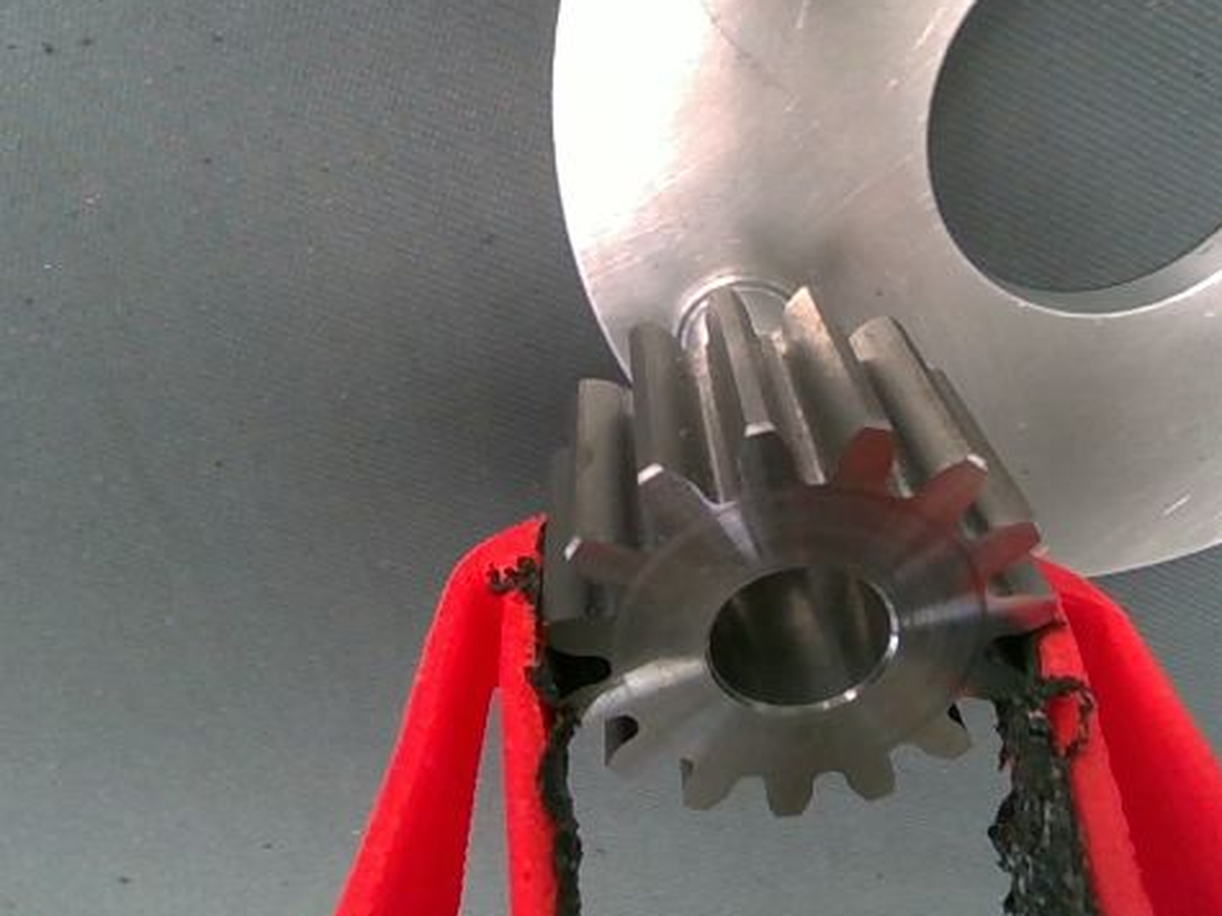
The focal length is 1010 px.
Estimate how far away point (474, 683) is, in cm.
7.9
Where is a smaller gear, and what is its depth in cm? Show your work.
Location: (770, 613)
Endpoints: (646, 326), (894, 774)
Size in the image = √((894 - 646)² + (774 - 326)²) = 512 px
Physical size ≈ 4.6 cm
Depth = focal length × physical size / size in the image = 1010 × 4.6 / 512 = 9.1 cm
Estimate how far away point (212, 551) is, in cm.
14.7
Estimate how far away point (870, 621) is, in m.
0.081
